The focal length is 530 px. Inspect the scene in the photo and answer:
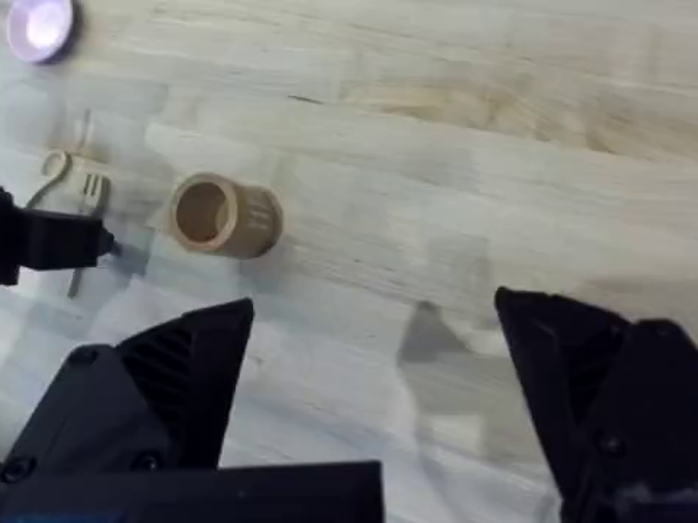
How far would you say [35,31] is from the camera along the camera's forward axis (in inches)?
20.69

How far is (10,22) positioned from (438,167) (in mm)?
450

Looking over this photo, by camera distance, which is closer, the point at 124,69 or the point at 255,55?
the point at 255,55

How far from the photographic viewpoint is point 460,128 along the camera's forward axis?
385 millimetres

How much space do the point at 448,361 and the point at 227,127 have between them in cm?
26.3

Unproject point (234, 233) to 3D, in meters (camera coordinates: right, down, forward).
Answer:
(-0.080, -0.020, 0.375)

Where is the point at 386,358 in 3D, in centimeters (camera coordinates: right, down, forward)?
(2.7, 7.1, 38.9)

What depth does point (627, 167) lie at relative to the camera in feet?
1.134

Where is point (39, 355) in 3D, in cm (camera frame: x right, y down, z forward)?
(-28.0, 8.5, 49.4)

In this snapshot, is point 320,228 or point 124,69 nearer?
point 320,228

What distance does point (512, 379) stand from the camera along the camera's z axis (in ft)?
1.178

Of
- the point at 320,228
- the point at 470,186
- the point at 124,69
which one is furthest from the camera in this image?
the point at 124,69

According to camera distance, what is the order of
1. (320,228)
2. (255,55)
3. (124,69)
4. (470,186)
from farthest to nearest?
(124,69) > (255,55) > (320,228) > (470,186)

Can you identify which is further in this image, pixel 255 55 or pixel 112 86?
pixel 112 86

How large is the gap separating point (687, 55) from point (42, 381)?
57.4 centimetres

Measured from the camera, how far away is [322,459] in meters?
0.399

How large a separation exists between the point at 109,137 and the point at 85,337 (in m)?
0.182

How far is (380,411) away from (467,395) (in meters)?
0.065

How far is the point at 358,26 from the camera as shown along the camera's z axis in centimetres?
41.8

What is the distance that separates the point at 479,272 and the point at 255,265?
0.177m

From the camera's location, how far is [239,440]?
16.64 inches

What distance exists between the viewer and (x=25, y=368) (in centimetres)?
49.8

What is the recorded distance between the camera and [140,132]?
47.9 cm
